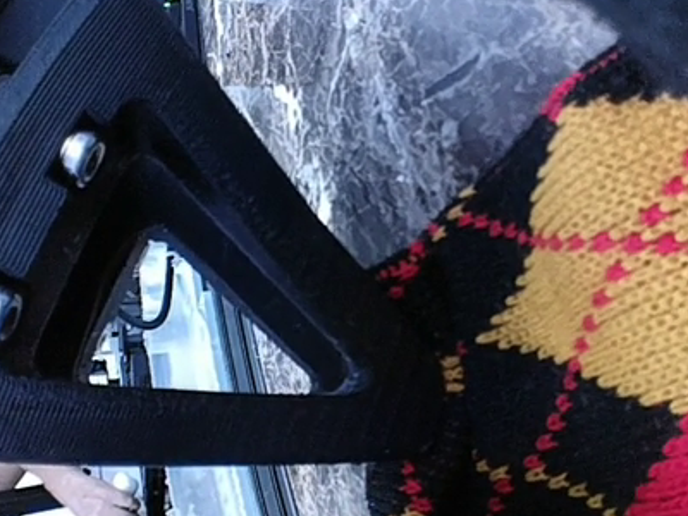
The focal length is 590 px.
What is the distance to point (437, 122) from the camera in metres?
0.099

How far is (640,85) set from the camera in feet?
0.190

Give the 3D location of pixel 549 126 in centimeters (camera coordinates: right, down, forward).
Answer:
(2.6, -1.7, 7.0)

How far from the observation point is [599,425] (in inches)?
2.50

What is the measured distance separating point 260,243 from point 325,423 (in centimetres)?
2.6

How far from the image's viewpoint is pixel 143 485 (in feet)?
2.605

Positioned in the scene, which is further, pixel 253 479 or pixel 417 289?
pixel 253 479

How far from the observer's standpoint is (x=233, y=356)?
25.4 cm

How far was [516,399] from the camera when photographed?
0.076 m

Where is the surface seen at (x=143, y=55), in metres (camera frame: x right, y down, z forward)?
(-0.026, -0.026, 0.070)

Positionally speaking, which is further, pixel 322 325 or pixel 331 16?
pixel 331 16

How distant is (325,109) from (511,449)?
98mm

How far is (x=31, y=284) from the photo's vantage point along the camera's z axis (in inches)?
2.60

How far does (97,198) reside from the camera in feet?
0.242

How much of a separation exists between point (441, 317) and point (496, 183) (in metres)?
0.024

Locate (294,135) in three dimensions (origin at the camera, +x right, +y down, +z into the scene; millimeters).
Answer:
(-15, -36, 169)

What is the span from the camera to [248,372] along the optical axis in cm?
23.2

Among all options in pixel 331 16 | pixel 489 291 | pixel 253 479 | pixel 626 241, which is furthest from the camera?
pixel 253 479

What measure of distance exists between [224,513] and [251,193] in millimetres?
262

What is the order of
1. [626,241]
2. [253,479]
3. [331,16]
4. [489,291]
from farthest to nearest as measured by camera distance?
[253,479] → [331,16] → [489,291] → [626,241]

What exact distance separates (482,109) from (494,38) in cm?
1.1

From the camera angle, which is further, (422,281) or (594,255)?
(422,281)
